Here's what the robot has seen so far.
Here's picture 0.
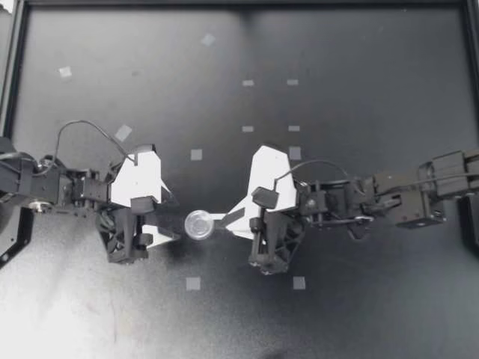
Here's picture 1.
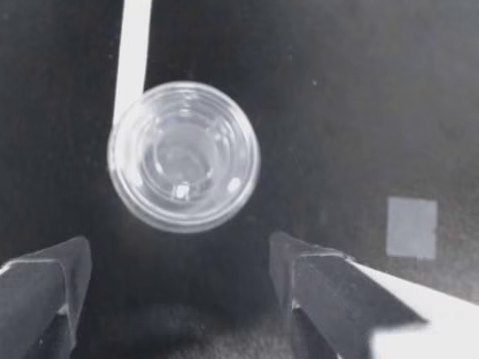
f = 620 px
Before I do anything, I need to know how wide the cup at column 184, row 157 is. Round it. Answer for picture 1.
Approximately 5 centimetres
